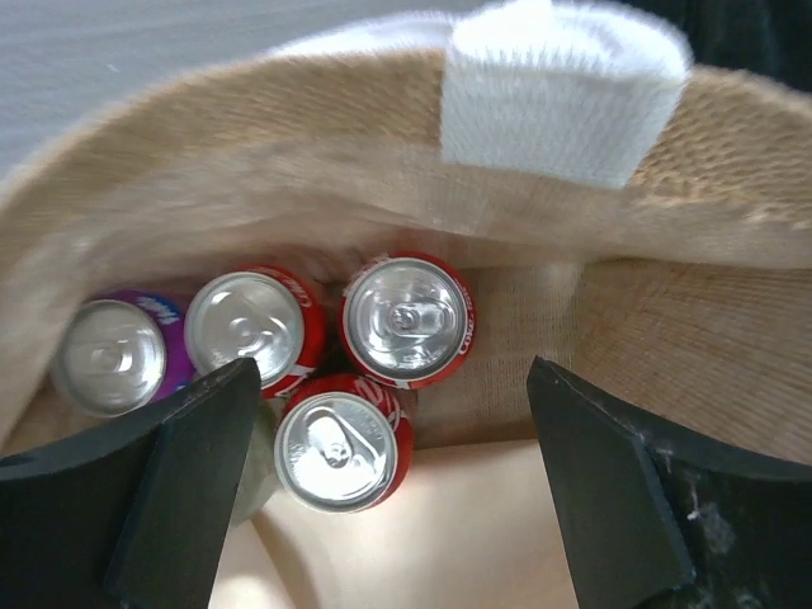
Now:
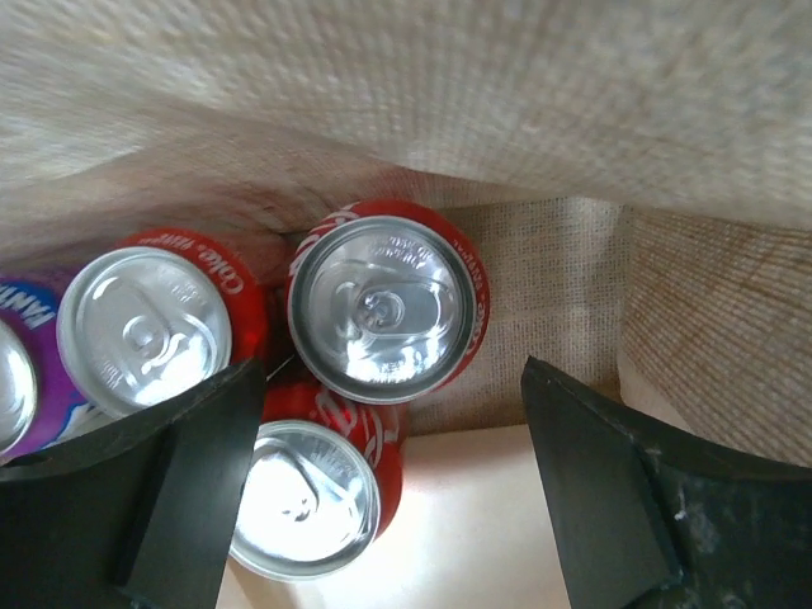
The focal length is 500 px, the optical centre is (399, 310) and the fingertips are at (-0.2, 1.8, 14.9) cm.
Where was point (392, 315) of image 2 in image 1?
[411, 322]
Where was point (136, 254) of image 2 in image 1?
[243, 277]
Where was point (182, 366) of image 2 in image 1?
[267, 353]
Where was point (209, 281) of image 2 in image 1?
[292, 296]
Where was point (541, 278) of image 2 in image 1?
[520, 326]
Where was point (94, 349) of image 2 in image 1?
[208, 339]
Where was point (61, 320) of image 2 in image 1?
[189, 316]
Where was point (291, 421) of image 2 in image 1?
[337, 393]
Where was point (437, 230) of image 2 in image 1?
[444, 269]
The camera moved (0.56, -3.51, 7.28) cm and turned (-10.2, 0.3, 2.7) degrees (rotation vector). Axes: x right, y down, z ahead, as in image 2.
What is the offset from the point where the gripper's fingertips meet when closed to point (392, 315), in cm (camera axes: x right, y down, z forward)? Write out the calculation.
Match in image 1: (411, 322)
Lens distortion: small
With the camera's turn undone = (411, 322) rotated by (10.2, -0.3, -2.7) degrees = (407, 232)
Parallax in y = 232 - 315 = -83 px
Pixels from centre = 232 - 310 = -78 px
Depth = (focal length × move down - pixels from centre × move ahead) / parallax = (500 × (-3.51) - (-78) × 7.28) / (-83) = (-1755 - (-567.84)) / (-83) = -1187.16 / (-83) = 14.3 cm
Right of the camera = (x - centre x) × depth / focal length = (392 - 399) × 14.3 / 500 = -0.2 cm
Down from the camera = (y - centre y) × depth / focal length = (315 - 310) × 14.3 / 500 = 0.1 cm
From the fingertips = (right, down, depth) - fingertips = (-0.2, 0.1, 14.3) - (-0.2, 1.8, 14.9) = (0.0, -1.7, -0.6) cm
Is that point where the fingertips would close? maybe
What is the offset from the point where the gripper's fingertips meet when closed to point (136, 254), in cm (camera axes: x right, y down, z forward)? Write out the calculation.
Match in image 1: (243, 277)
Lens distortion: small
With the camera's turn undone = (243, 277) rotated by (10.2, -0.3, -2.7) degrees = (232, 193)
Parallax in x = 232 - 136 = 96 px
Pixels from centre = 232 - 399 = -167 px
Depth = (focal length × move right - pixels from centre × move ahead) / parallax = (500 × 0.56 - (-167) × 7.28) / 96 = (280 - (-1215.76)) / 96 = 1495.76 / 96 = 15.6 cm
Right of the camera = (x - centre x) × depth / focal length = (136 - 399) × 15.6 / 500 = -8.2 cm
Down from the camera = (y - centre y) × depth / focal length = (254 - 310) × 15.6 / 500 = -1.7 cm
From the fingertips = (right, down, depth) - fingertips = (-8.2, -1.7, 15.6) - (-0.2, 1.8, 14.9) = (-8.0, -3.5, 0.7) cm
Is that point where the fingertips would close? no
